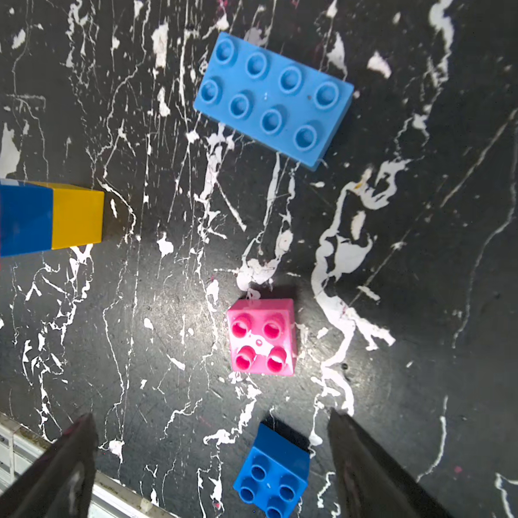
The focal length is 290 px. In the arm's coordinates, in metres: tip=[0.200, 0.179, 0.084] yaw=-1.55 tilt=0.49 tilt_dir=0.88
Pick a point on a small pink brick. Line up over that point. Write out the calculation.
Small pink brick: pixel (260, 320)
Where the gripper would land: (258, 355)
Gap right in the image ≈ 0.000 m
Gap up in the image ≈ 0.017 m
Image right, in the arm's axes = (cos(yaw), sin(yaw)) = (cos(-1.55), sin(-1.55)) = (0.021, -1.000)
Image up, in the arm's axes = (-sin(yaw), cos(yaw)) = (1.000, 0.021)
Move = gap right × image right + gap up × image up = 0.000 × (0.021, -1.000) + 0.017 × (1.000, 0.021) = (0.017, 0.000) m
Target = tip + move = (0.200, 0.179) + (0.017, 0.000) = (0.217, 0.179) m
Distance to move = √(0.017² + 0.000²) = 0.017 m
Lined up to begin with (within 0.02 m)? 0.017 < 0.02, so yes
